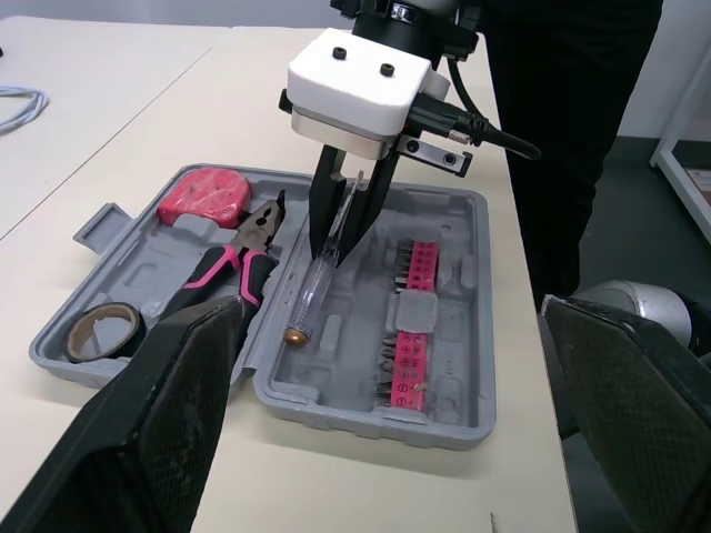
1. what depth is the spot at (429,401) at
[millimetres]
About 225 millimetres.
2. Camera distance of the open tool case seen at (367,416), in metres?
About 0.204 metres.
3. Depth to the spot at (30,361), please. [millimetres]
About 242 millimetres.
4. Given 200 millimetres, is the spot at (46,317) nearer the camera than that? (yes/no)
No.
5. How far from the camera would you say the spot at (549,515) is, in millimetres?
About 193 millimetres.
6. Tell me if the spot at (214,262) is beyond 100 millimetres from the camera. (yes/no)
Yes.
